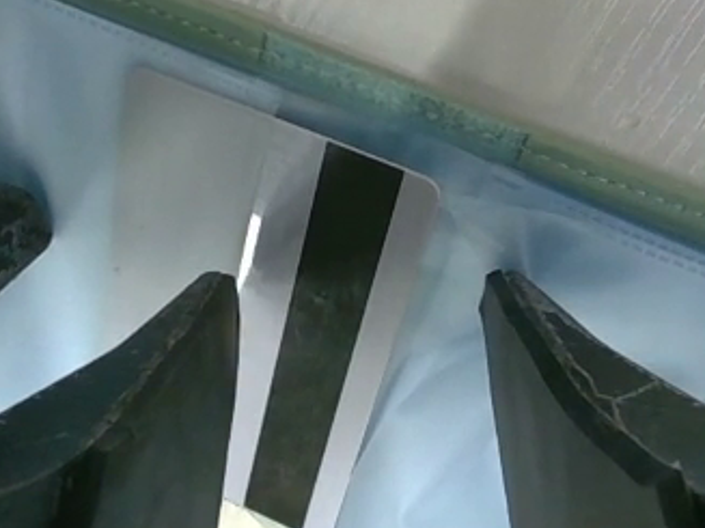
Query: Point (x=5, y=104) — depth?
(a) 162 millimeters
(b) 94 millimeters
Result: a
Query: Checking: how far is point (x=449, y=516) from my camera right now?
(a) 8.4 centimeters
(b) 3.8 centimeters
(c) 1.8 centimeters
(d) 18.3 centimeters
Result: d
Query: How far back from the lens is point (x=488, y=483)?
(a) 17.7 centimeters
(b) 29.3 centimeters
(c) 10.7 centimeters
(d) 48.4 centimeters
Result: a
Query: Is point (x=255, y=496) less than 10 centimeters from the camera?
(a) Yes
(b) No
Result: b
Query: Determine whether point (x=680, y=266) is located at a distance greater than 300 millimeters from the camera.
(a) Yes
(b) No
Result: b
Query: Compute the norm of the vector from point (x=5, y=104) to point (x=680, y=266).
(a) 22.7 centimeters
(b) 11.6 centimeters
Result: b
